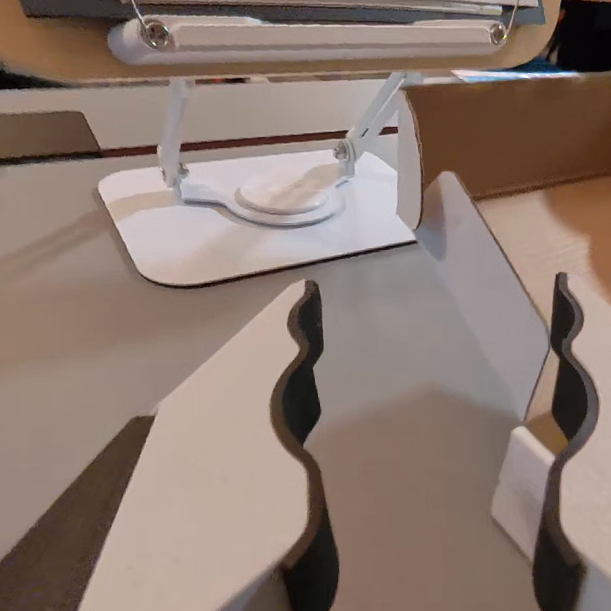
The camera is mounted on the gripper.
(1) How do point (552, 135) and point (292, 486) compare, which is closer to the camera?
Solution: point (292, 486)
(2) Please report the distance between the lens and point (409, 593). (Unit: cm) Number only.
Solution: 20.9
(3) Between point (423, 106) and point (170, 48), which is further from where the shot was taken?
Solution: point (170, 48)
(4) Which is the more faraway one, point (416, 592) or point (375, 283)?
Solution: point (375, 283)
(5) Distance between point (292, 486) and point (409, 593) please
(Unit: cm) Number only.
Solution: 15.8
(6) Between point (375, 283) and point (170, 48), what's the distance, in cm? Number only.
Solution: 17.0
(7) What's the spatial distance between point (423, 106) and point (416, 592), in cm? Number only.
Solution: 18.4
